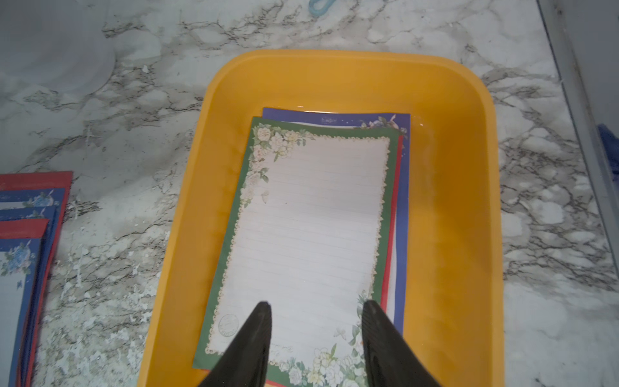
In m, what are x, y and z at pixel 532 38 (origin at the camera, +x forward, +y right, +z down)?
(0.250, 0.257, -0.166)

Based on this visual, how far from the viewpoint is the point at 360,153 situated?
0.232m

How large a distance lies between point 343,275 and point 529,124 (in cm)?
25.0

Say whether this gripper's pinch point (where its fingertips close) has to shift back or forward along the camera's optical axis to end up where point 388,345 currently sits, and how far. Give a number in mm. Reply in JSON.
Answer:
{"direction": "back", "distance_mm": 27}

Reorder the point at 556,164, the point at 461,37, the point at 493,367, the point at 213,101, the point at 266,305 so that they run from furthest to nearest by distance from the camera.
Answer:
the point at 461,37 → the point at 556,164 → the point at 213,101 → the point at 493,367 → the point at 266,305

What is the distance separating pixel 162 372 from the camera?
170mm

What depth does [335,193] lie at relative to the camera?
229 millimetres

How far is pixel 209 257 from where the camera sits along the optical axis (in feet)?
0.707

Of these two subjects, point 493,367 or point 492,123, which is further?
point 492,123

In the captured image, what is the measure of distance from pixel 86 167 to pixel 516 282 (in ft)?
1.658

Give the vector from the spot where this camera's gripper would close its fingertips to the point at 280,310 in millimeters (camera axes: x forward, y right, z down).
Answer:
(119, -30, 58)

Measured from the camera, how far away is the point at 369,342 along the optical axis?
0.085 meters

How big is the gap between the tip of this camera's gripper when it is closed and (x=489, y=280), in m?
0.137

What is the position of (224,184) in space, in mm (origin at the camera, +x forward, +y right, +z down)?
(224, -89, -7)

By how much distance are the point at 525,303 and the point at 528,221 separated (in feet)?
0.243

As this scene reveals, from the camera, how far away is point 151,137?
0.277m

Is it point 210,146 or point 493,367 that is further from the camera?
point 210,146

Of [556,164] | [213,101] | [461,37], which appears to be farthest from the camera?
[461,37]

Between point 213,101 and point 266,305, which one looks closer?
point 266,305

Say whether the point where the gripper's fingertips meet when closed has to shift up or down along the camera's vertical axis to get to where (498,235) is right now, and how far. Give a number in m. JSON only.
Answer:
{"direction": "up", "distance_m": 0.021}

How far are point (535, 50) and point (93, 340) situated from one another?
0.580 meters

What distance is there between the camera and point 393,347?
2.66 inches

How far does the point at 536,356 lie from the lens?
0.195m

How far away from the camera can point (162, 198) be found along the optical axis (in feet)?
0.850

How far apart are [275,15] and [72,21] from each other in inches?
9.12

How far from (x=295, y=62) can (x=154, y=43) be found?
24.6 centimetres

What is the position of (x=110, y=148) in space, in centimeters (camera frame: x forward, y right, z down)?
(28.1, -26.1, -5.3)
